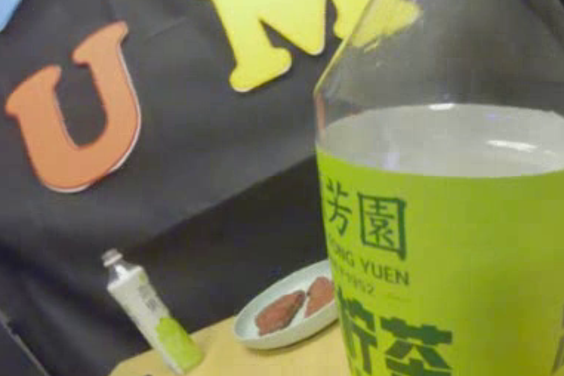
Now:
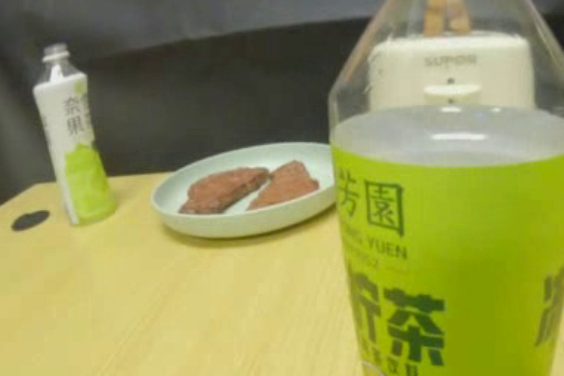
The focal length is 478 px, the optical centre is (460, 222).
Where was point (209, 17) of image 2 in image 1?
[201, 191]
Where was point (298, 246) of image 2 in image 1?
hidden
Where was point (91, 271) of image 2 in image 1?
out of view
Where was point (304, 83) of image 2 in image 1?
[298, 218]
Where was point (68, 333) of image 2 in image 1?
out of view
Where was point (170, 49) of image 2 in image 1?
[183, 224]
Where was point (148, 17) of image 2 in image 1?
[152, 204]
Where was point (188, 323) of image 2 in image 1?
out of view
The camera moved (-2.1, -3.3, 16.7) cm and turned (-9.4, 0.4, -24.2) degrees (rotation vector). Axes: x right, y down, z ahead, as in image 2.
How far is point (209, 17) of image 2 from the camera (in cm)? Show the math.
In image 1: (201, 191)
Lens distortion: too large to triangulate
Depth ≈ 50.5 cm
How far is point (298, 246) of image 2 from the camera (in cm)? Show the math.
In image 1: hidden, so can't triangulate
Depth ≈ 34.8 cm
